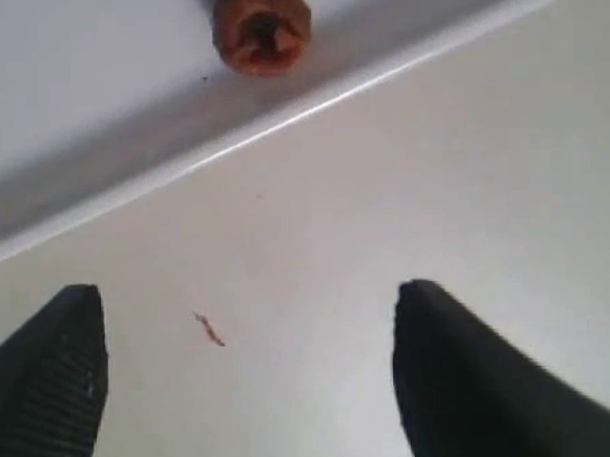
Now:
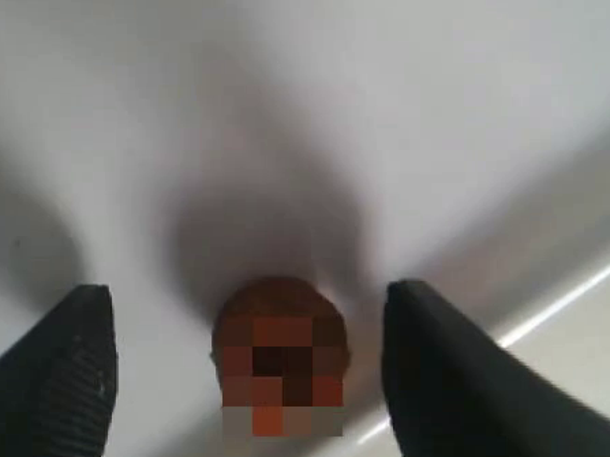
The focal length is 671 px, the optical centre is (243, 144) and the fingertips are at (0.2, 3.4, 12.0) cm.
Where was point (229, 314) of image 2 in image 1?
[223, 1]
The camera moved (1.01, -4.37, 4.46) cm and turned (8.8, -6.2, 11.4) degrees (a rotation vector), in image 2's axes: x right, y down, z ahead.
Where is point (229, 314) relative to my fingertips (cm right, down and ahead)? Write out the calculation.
Same point in image 1: (223, 1)
Lens distortion: small
Without the rotation = (223, 1) rotated by (-8.8, 6.2, -11.4) degrees = (278, 105)
Parallax in y = 105 − 314 = -209 px
Pixels from centre = 105 − 144 = -39 px
Depth = (focal length × move down − pixels from centre × move ahead) ÷ parallax = (671 × (-4.37) − (-39) × 4.46) ÷ (-209) = (-2932.27 − (-173.94)) ÷ (-209) = -2758.33 ÷ (-209) = 13.2 cm
Right of the camera = (x − centre x) × depth ÷ focal length = (229 − 243) × 13.2 ÷ 671 = -0.3 cm
Down from the camera = (y − centre y) × depth ÷ focal length = (314 − 144) × 13.2 ÷ 671 = 3.3 cm
From the fingertips = (right, down, depth) − fingertips = (-0.3, 3.3, 13.2) − (0.2, 3.4, 12.0) = (-0.5, -0.1, 1.2) cm
Between the fingers? maybe
